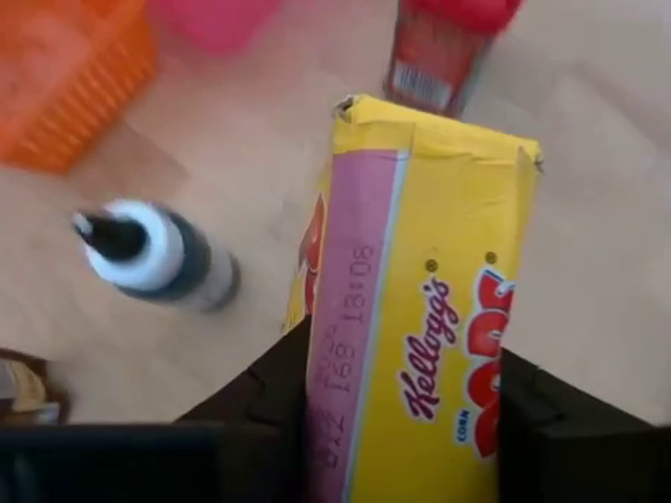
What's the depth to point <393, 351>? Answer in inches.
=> 2.6
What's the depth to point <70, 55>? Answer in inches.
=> 10.6
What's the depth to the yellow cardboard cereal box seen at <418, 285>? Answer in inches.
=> 2.6
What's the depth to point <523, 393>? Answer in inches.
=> 2.6
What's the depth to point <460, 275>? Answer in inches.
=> 2.6
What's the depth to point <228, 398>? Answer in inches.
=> 2.6
